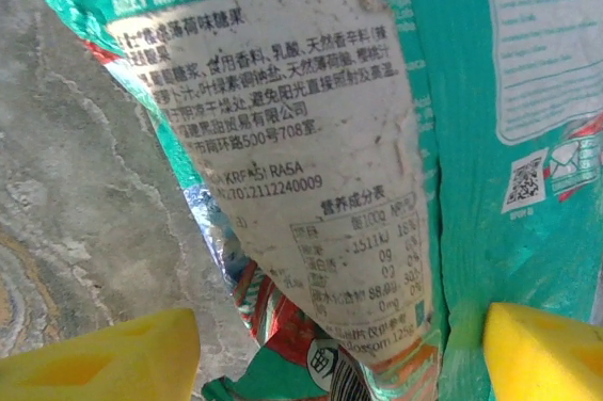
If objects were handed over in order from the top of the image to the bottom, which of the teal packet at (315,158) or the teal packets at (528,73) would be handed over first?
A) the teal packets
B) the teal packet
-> A)
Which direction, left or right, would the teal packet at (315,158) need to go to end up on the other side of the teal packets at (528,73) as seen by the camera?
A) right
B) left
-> A)
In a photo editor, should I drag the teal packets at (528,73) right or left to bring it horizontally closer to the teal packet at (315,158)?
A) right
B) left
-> B)
